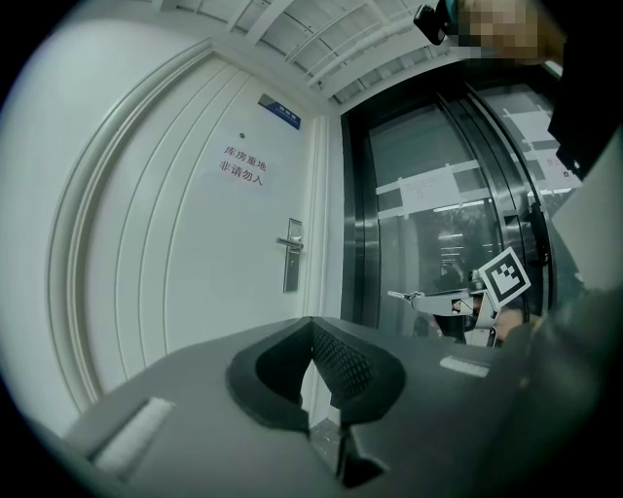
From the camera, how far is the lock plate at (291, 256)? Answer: roughly 62.6 cm
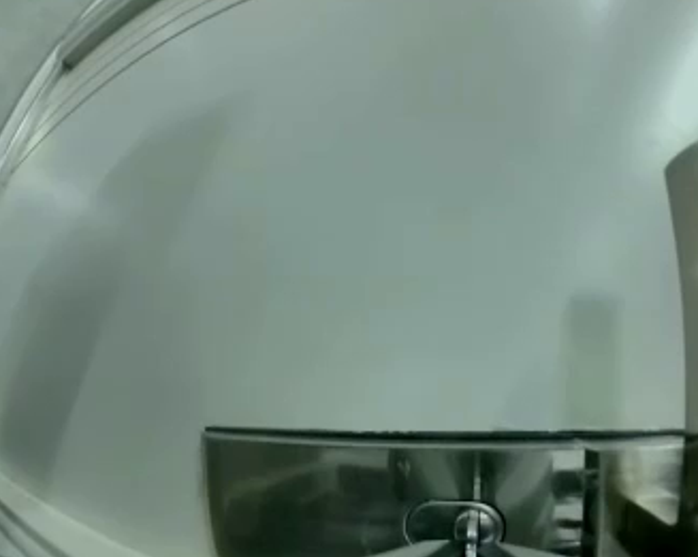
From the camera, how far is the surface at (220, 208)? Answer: roughly 21.4 cm
